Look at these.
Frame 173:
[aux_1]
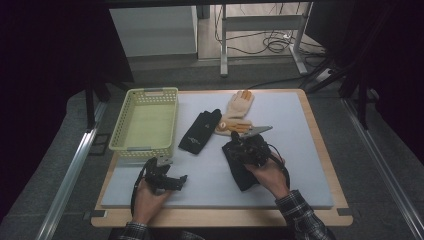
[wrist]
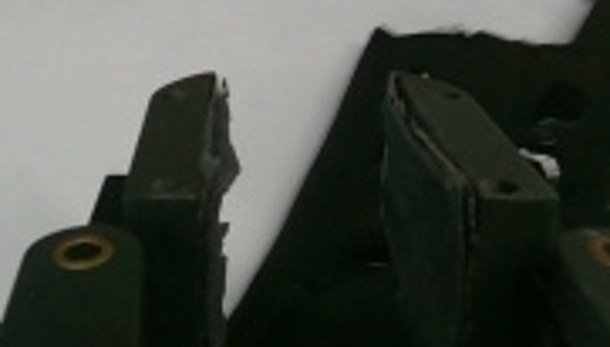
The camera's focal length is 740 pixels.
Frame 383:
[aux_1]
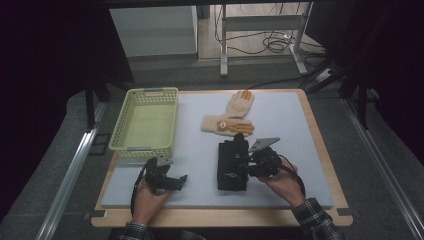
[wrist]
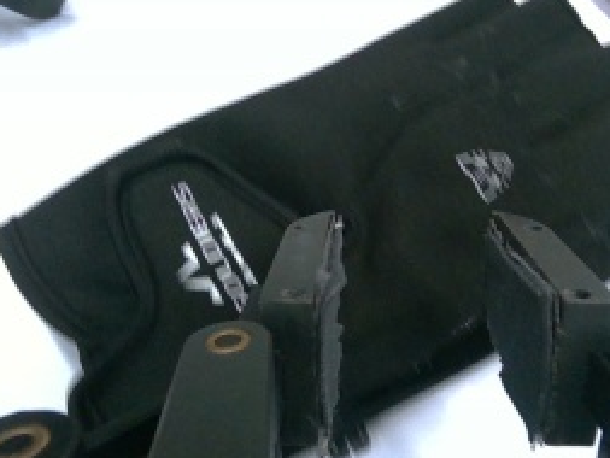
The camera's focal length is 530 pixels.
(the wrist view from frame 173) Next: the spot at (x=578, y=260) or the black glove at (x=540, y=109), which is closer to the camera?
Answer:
spot at (x=578, y=260)
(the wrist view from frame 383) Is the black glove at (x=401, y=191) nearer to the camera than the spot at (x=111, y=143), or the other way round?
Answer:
black glove at (x=401, y=191)
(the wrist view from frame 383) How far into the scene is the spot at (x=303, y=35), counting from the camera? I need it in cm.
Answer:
21.5
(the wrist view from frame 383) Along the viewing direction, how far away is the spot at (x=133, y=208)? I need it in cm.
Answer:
17.5
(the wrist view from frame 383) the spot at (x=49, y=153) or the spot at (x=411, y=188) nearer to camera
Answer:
spot at (x=411, y=188)
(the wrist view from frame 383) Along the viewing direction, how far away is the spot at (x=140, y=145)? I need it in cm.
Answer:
18.4
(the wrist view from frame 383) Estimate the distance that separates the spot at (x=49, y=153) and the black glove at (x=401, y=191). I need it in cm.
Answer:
13.0
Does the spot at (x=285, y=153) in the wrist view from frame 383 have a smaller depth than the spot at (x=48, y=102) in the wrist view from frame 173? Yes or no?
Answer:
Yes.
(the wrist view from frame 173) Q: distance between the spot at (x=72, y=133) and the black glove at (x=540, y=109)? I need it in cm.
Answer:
12.8
